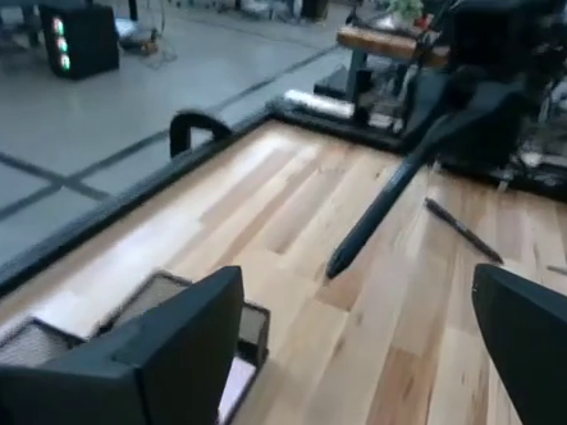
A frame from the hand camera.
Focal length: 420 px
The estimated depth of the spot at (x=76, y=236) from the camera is 45 centimetres.
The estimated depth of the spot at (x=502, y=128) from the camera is 27 centimetres.
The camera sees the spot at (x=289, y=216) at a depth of 53 centimetres.
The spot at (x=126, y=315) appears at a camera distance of 32 centimetres.
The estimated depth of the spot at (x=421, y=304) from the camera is 41 centimetres.
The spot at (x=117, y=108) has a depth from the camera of 301 centimetres.
